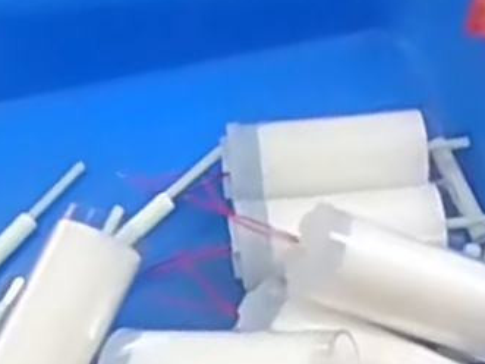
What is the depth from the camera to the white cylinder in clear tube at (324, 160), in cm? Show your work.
Opposite edges: (222, 164), (428, 147)
Real span across the line of sight ≈ 4.9 cm
Apparent span = sqrt((428 - 222)^2 + (164 - 147)^2) = 207 px
Focal length ≈ 1100 px
Distance from the camera = focal length * real span / apparent span = 1100 * 4.9 / 207 = 26.0 cm
